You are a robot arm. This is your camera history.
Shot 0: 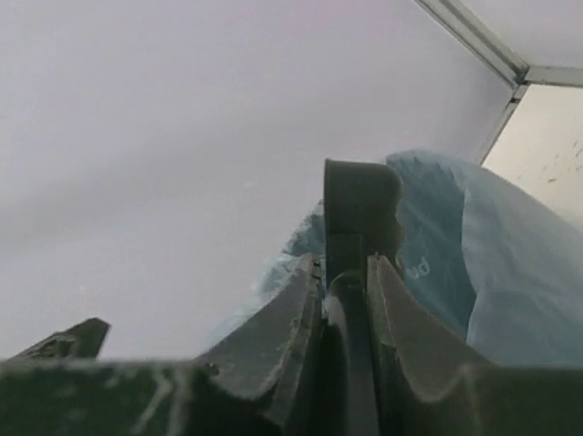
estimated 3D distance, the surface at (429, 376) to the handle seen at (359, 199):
4.4 inches
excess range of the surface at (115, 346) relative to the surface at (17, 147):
3.7 inches
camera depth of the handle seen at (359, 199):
7.1 inches
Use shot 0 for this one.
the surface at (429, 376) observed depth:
2.8 inches
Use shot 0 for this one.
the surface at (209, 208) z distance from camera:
27.2 inches
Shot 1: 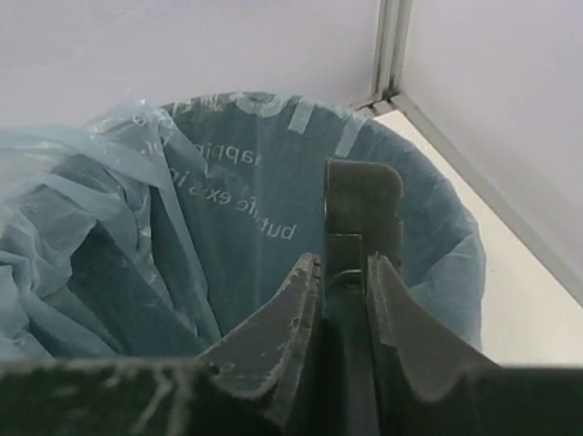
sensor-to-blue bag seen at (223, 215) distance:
14.8 inches
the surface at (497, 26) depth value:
21.6 inches
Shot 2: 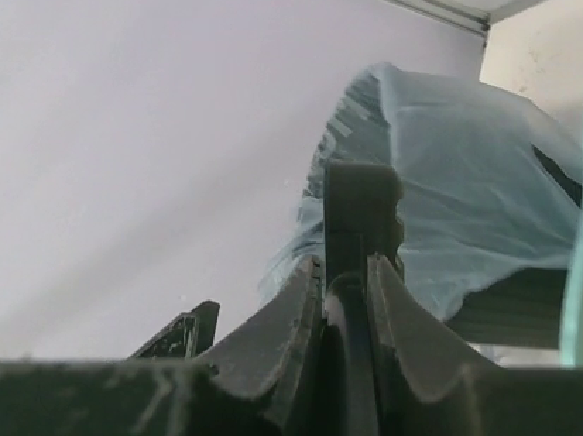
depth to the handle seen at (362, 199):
7.1 inches
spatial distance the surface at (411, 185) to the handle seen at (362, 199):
7.4 inches
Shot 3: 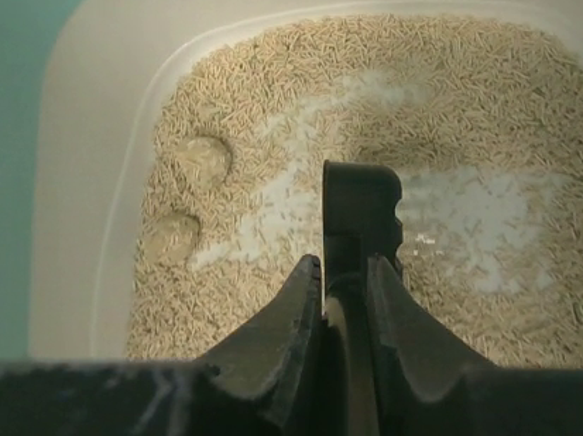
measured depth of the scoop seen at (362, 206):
7.0 inches
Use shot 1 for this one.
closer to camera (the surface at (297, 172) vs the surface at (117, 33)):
the surface at (297, 172)
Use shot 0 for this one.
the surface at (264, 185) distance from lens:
27.8 inches
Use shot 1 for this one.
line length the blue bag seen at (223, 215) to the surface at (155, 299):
2.8 inches
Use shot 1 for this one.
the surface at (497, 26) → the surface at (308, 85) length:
10.7 inches
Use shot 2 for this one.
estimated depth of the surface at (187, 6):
31.3 inches
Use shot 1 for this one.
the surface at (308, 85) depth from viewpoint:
29.1 inches
